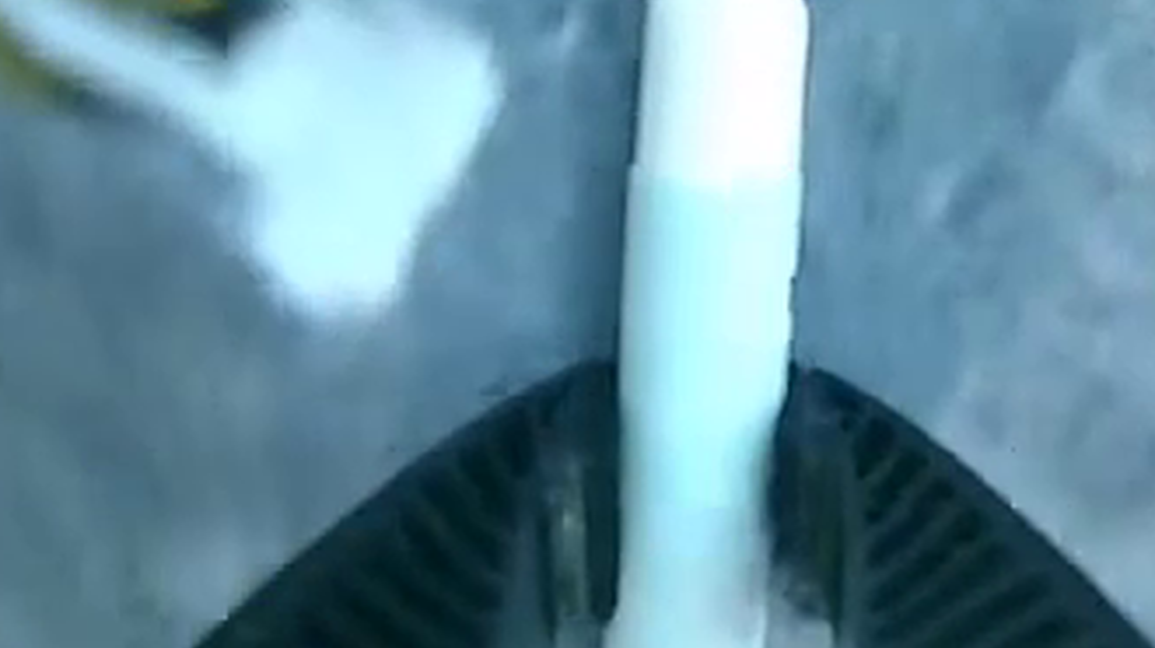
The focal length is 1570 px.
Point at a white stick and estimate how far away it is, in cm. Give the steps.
Location: (712, 218)
Edges: (621, 448), (767, 460)
Size in pixels = sqrt((767 - 621)^2 + (460 - 448)^2) = 146 px
Physical size: about 1.0 cm
Depth = focal length * physical size / size in pixels = 1570 * 1.0 / 146 = 10.8 cm
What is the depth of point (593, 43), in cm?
10.8
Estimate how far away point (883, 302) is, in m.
0.11
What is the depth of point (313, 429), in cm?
11.6
